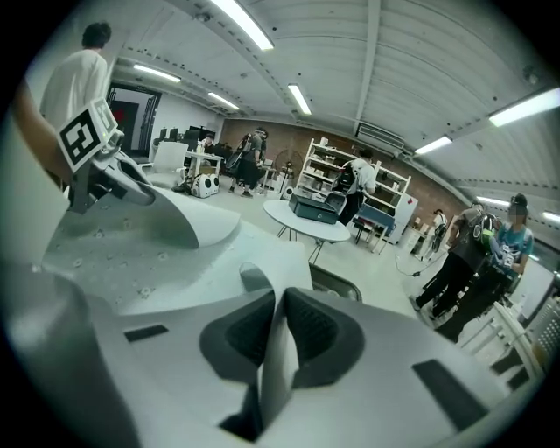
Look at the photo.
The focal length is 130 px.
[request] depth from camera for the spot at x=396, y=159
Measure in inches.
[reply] Around 121.4 inches.
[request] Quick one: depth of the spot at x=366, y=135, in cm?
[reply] Around 289.4 centimeters.
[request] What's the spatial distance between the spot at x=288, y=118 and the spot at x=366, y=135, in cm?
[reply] Around 269.7 centimeters.
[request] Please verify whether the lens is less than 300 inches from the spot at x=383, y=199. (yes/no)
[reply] Yes.
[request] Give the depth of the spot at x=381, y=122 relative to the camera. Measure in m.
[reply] Around 2.317 meters.
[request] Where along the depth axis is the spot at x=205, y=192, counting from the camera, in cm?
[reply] Around 216.0 centimeters.
